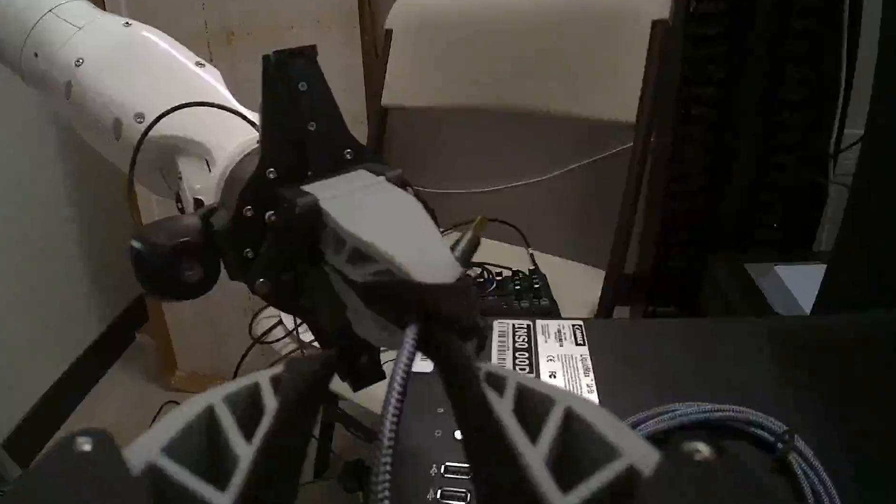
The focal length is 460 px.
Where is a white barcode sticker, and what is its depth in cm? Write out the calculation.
Pixel: (563, 356)
Edge pixels: (537, 366), (590, 357)
Size in the image = sqrt((590 - 537)^2 + (366 - 357)^2) = 54 px
Actual size: about 3.3 cm
Depth = focal length * actual size / size in the image = 460 * 3.3 / 54 = 28.1 cm
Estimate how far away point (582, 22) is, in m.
0.641
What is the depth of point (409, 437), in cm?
24.1
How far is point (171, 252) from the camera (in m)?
0.181
